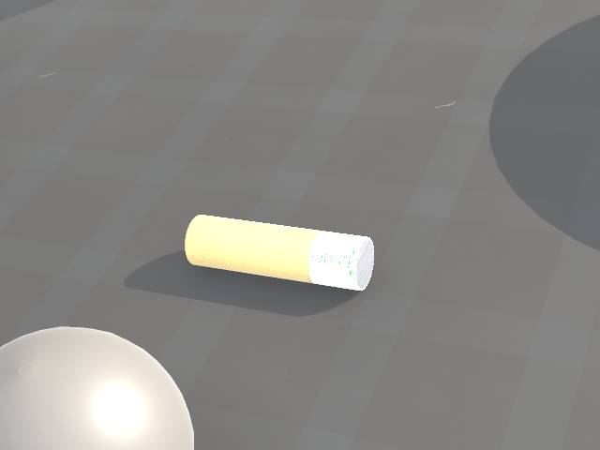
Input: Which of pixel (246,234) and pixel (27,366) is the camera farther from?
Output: pixel (246,234)
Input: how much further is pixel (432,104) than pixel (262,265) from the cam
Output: 74 millimeters, approximately.
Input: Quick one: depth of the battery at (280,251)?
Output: It's roughly 343 millimeters from the lens.
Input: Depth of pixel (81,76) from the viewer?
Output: Roughly 492 millimeters.
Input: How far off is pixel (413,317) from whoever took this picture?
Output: Approximately 330 millimeters.
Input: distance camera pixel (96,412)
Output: Maybe 242 millimeters.
